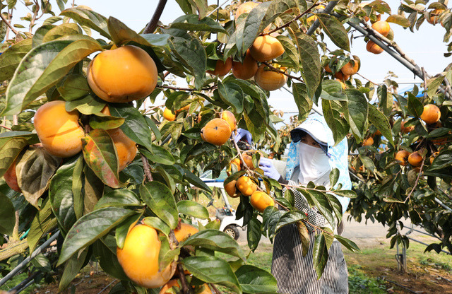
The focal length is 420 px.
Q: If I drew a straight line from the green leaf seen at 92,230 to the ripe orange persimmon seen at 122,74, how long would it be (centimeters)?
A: 22.5 cm
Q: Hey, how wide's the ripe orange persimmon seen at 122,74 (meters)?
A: 0.082 m
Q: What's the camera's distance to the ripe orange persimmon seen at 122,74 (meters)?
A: 0.606 m
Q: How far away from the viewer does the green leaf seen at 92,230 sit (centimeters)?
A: 57.7 cm
